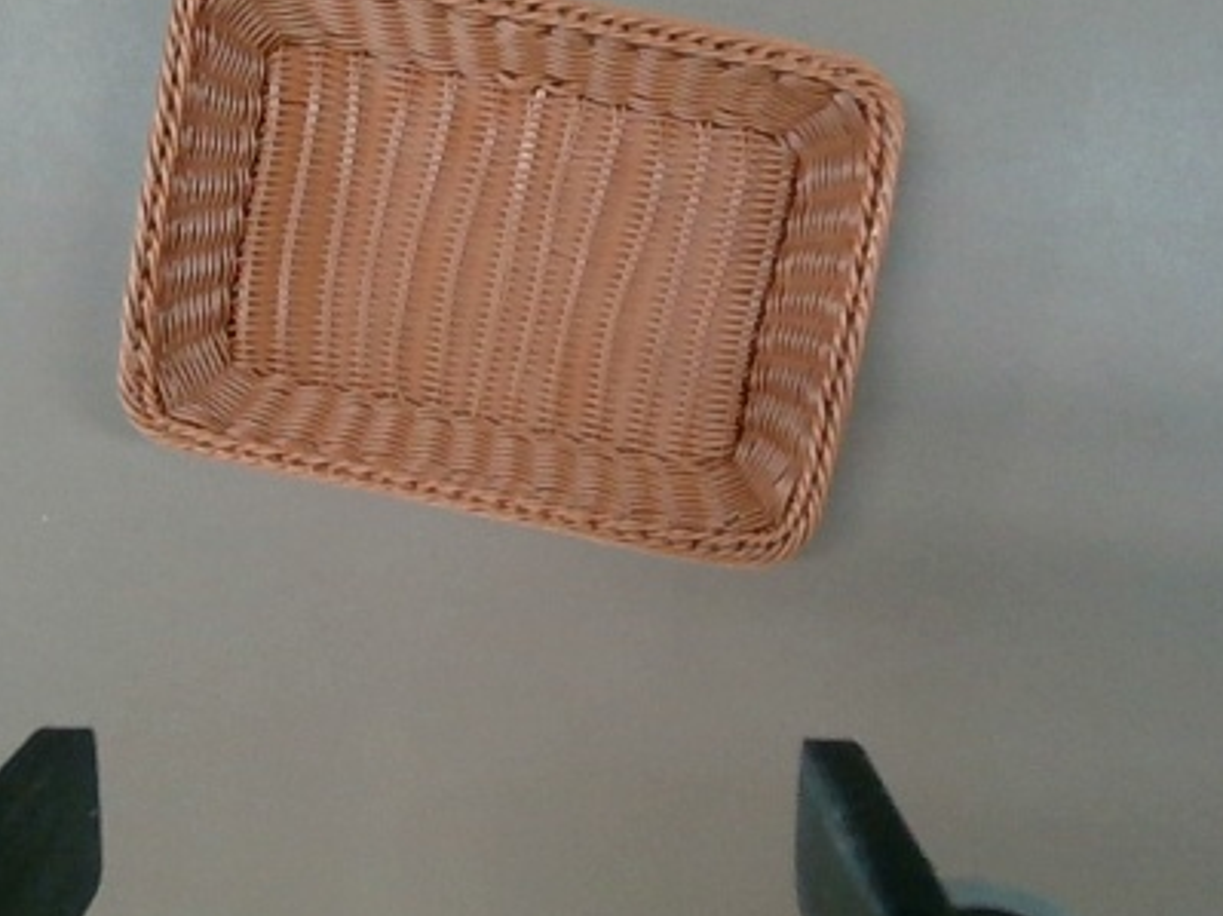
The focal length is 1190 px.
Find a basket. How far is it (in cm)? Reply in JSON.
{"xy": [491, 249], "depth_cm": 61.8}
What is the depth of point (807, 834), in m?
0.144
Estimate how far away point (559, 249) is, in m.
0.616
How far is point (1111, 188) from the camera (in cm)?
60.5
